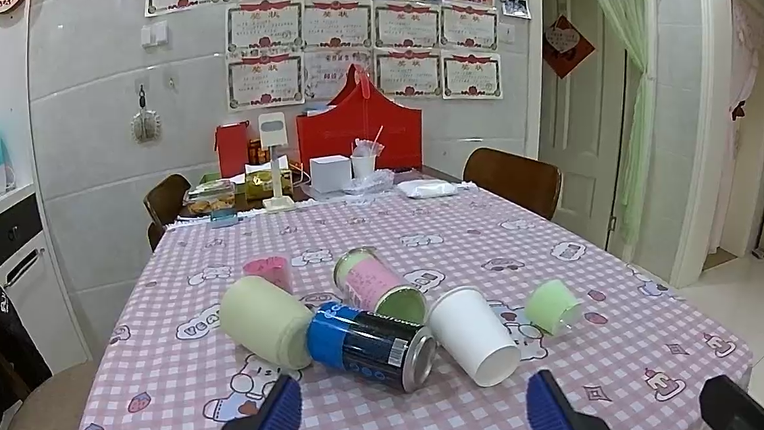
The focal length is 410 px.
Question: Can you confirm whether the blue can seen at <384, 350> is wider than 10 centimeters?
Answer: nope

Question: Is the width of the white paper cup seen at <461, 321> too great for fingers that open to 10 centimeters?
Answer: nope

Question: Which way across the photo must the small pink cup seen at <275, 270> be dragged so that it reaches the light green cup seen at <553, 308>? Answer right or left.
Answer: right

Question: From the camera's view, compared with the small pink cup seen at <275, 270>, is the white paper cup seen at <461, 321> right or left?
Answer: right

Question: The light green cup seen at <553, 308> is the destination. Which way should the blue can seen at <384, 350> be pushed: left or right?
Answer: right

Question: Moving the blue can seen at <384, 350> toward the small pink cup seen at <275, 270>: up or down, as seen in the picture?
Answer: up

